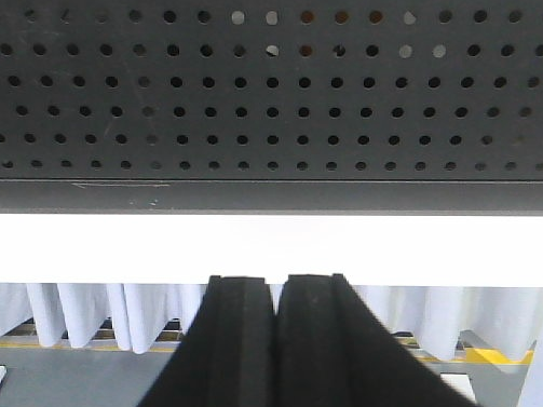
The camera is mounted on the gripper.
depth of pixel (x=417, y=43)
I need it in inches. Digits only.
10.0
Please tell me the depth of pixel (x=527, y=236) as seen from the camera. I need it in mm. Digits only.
298
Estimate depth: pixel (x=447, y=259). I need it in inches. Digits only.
11.7
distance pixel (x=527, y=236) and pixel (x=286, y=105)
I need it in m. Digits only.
0.152
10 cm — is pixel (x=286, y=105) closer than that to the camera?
no
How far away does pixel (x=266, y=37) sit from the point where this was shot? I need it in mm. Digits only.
254
